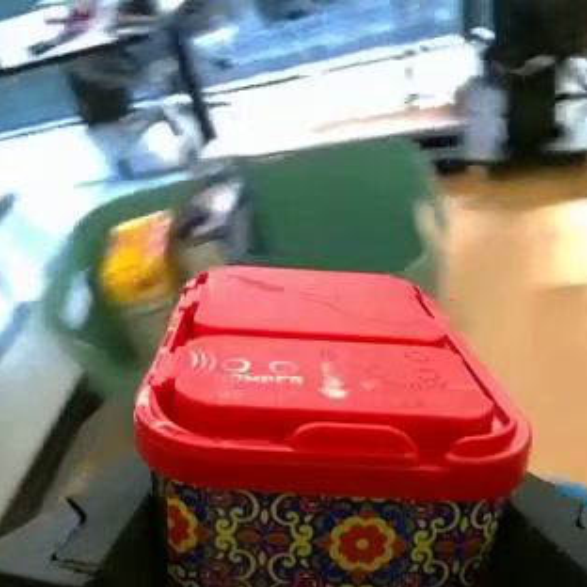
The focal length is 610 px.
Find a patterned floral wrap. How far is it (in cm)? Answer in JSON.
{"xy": [300, 554], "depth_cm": 7.1}
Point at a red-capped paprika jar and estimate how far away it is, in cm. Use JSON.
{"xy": [333, 433], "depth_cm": 6.7}
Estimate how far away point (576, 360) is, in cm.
41.4
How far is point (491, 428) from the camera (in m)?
0.070
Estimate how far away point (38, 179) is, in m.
3.308
